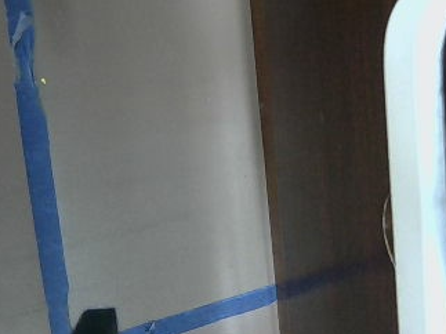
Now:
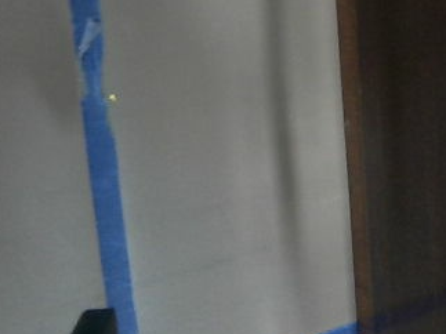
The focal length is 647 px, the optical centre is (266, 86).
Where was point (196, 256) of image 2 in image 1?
[122, 222]
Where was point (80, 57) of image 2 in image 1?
[14, 45]
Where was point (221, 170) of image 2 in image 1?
[144, 146]
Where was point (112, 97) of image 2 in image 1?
[43, 80]
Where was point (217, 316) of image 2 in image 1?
[142, 276]
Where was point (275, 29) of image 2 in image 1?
[192, 22]
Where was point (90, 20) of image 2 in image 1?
[22, 13]
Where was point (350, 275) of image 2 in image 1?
[266, 243]
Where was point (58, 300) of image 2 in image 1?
out of view
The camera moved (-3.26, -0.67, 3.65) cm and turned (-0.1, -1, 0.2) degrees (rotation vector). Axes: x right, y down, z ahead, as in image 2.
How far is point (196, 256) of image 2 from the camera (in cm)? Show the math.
In image 1: (122, 222)
Lens distortion: small
Corrected for the turn = (122, 222) rotated by (0.1, 1, -0.2) degrees = (134, 221)
Parallax in x = 134 - 196 = -62 px
Pixels from centre = 134 - 266 = -132 px
Depth = (focal length * move right - pixels from centre * move ahead) / parallax = (647 * (-3.26) - (-132) * 3.65) / (-62) = (-2109.22 - (-481.8)) / (-62) = -1627.42 / (-62) = 26.2 cm
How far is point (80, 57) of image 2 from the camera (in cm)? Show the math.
In image 1: (14, 45)
Lens distortion: small
Corrected for the turn = (14, 45) rotated by (0.1, 1, -0.2) degrees = (27, 45)
Parallax in x = 27 - 80 = -53 px
Pixels from centre = 27 - 266 = -239 px
Depth = (focal length * move right - pixels from centre * move ahead) / parallax = (647 * (-3.26) - (-239) * 3.65) / (-53) = (-2109.22 - (-872.35)) / (-53) = -1236.87 / (-53) = 23.3 cm
